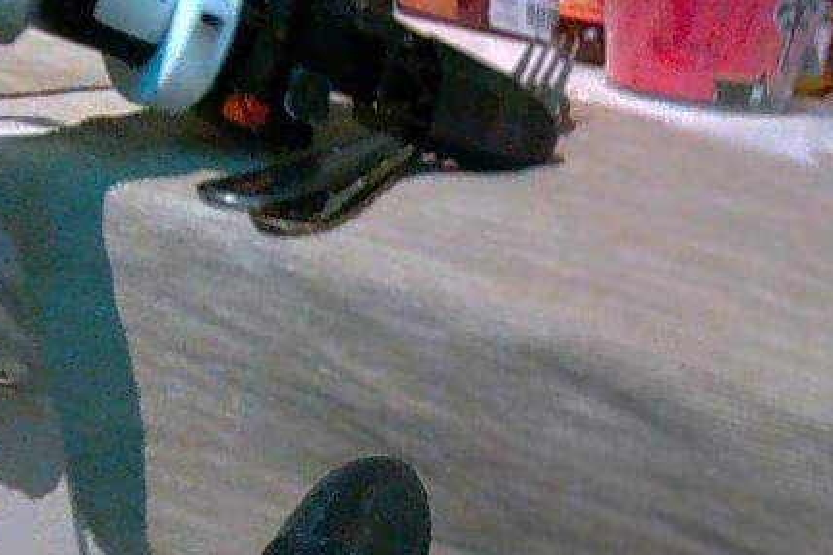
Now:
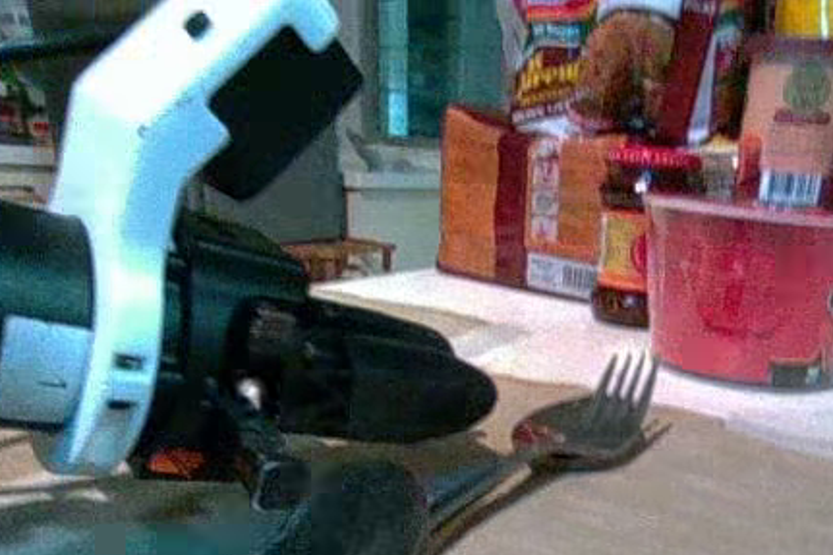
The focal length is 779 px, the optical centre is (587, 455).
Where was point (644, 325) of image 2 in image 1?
[604, 62]
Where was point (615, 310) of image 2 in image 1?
[576, 45]
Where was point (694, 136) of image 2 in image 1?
out of view
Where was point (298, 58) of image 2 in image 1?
out of view
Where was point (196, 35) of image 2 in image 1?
out of view
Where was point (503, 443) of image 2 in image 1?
hidden
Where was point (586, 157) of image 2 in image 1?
out of view
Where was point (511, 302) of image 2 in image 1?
[473, 40]
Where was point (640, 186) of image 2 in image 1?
out of view
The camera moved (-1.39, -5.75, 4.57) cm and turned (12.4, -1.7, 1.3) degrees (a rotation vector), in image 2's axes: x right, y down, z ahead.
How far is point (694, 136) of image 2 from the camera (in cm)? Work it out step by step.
In image 1: out of view, so can't triangulate
Depth ≈ 49.7 cm
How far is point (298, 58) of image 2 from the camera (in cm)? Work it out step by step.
In image 1: out of view, so can't triangulate
Depth ≈ 16.4 cm
